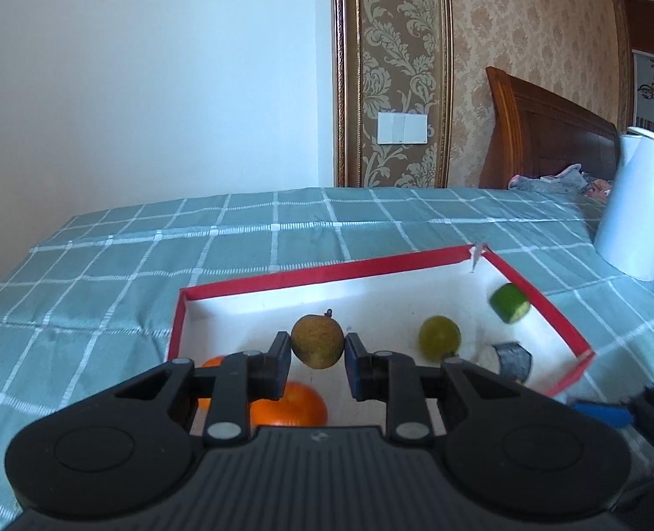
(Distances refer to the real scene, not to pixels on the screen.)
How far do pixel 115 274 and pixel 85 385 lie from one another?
184 millimetres

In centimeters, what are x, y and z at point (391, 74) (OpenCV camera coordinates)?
(17.6, -51.3, 74.0)

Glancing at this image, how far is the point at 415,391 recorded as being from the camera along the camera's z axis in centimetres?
7.8

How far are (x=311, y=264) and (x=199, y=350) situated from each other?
17.3 cm

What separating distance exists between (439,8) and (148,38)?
2.680 ft

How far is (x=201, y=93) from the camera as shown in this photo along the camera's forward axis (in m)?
0.661

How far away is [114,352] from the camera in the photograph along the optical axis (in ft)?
0.764

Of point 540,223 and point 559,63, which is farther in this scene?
point 559,63

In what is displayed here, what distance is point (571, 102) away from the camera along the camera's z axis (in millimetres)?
1125

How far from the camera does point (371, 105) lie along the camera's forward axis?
761mm

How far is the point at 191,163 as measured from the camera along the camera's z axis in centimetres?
73.3

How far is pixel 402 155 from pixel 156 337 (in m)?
0.815

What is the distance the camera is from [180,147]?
70.4cm

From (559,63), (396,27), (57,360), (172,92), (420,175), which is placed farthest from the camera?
(559,63)

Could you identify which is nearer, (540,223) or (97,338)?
(97,338)

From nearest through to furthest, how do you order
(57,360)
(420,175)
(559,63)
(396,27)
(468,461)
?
(468,461), (57,360), (396,27), (420,175), (559,63)

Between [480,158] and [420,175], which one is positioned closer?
[420,175]

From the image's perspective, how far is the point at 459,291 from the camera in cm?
31.5

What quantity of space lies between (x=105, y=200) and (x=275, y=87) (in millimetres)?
531

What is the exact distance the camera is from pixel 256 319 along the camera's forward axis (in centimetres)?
28.0

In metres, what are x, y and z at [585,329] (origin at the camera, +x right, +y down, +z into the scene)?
(0.277, 0.070, 0.254)

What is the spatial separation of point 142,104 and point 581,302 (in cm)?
92.6

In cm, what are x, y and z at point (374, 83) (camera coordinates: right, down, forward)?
(12.7, -47.4, 73.5)
